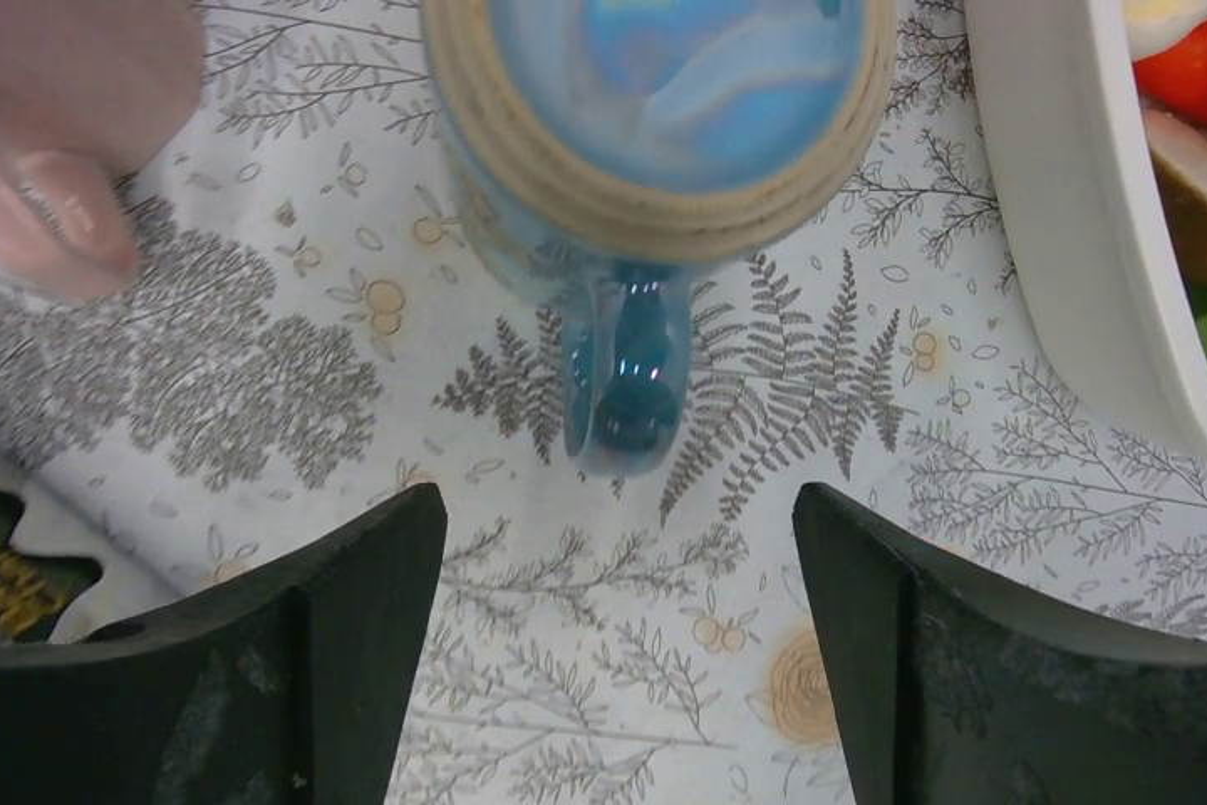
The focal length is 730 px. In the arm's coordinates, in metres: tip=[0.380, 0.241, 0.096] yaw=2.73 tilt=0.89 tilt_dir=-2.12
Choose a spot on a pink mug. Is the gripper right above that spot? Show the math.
Pink mug: at (49, 83)
Spot straight below the gripper: (578, 469)
Offset right in the image ≈ -0.123 m
Offset up in the image ≈ 0.091 m
Image right, in the arm's axes = (cos(yaw), sin(yaw)) = (cos(2.73), sin(2.73)) = (-0.916, 0.400)
Image up, in the arm's axes = (-sin(yaw), cos(yaw)) = (-0.400, -0.916)
Move = offset right * image right + offset up * image up = -0.123 * (-0.916, 0.400) + 0.091 * (-0.400, -0.916) = (0.076, -0.133) m
Goal = tip + move = (0.380, 0.241) + (0.076, -0.133) = (0.456, 0.108) m
Length of the move = sqrt(0.076^2 + (-0.133)^2) = 0.153 m
Lined up (within 0.02 m)? 0.153 >= 0.02, so no
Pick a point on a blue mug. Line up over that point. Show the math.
Blue mug: at (661, 121)
Spot straight below the gripper: (578, 469)
Offset right in the image ≈ 0.003 m
Offset up in the image ≈ 0.066 m
Image right, in the arm's axes = (cos(yaw), sin(yaw)) = (cos(2.73), sin(2.73)) = (-0.916, 0.400)
Image up, in the arm's axes = (-sin(yaw), cos(yaw)) = (-0.400, -0.916)
Move = offset right * image right + offset up * image up = 0.003 * (-0.916, 0.400) + 0.066 * (-0.400, -0.916) = (-0.029, -0.059) m
Goal = tip + move = (0.380, 0.241) + (-0.029, -0.059) = (0.351, 0.182) m
Length of the move = sqrt((-0.029)^2 + (-0.059)^2) = 0.066 m
Lined up before moving (within 0.02 m)? 0.066 >= 0.02, so no
